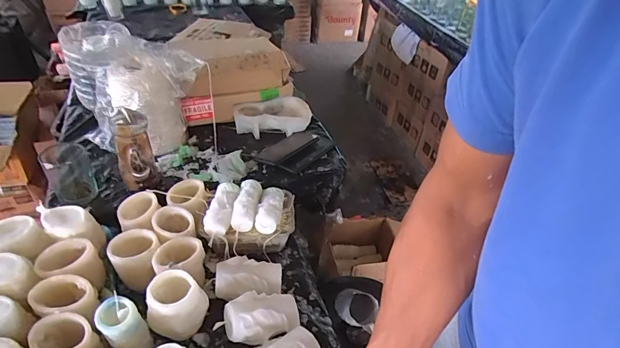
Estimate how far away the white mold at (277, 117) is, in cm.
93.0
